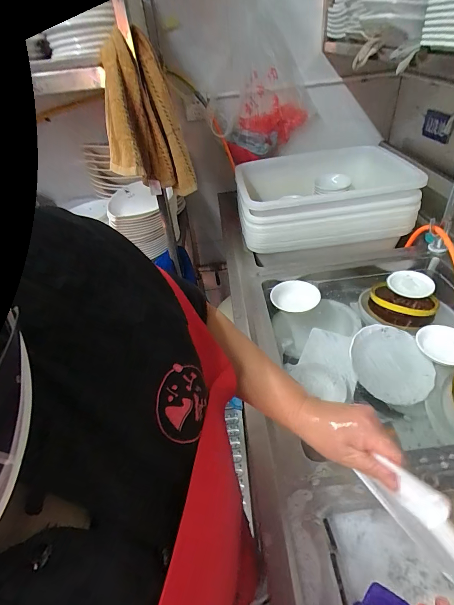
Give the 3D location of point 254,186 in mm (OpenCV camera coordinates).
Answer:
(107, -441, 1212)

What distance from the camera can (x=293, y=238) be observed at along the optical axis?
37.68 inches

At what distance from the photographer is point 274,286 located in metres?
0.90

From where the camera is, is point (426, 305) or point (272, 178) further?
point (272, 178)

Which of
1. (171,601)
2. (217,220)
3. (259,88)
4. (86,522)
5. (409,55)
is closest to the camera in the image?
(86,522)

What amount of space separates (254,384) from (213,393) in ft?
0.30

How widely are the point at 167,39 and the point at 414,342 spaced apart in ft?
4.00

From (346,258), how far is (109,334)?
82.5 centimetres

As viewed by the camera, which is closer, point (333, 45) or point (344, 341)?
point (344, 341)

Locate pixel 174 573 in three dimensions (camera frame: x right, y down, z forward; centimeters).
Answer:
(-3.6, 18.5, 21.7)

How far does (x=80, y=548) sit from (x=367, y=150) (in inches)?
50.81

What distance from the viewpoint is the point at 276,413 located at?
39.3cm

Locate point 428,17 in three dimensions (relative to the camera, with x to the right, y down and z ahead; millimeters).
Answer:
(371, -525, 585)

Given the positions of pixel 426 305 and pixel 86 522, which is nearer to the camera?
pixel 86 522

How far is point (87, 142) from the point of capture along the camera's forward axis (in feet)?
3.46

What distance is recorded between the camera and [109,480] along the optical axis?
20.0 centimetres

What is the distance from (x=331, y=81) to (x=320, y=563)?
4.546ft

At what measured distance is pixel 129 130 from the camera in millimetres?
696

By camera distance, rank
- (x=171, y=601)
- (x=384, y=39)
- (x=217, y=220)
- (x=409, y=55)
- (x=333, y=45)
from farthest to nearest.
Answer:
(x=217, y=220) → (x=333, y=45) → (x=384, y=39) → (x=409, y=55) → (x=171, y=601)

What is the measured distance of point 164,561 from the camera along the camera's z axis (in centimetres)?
21.3

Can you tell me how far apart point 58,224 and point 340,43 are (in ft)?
3.53

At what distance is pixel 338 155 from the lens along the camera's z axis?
1107mm

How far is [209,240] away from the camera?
155.4 centimetres
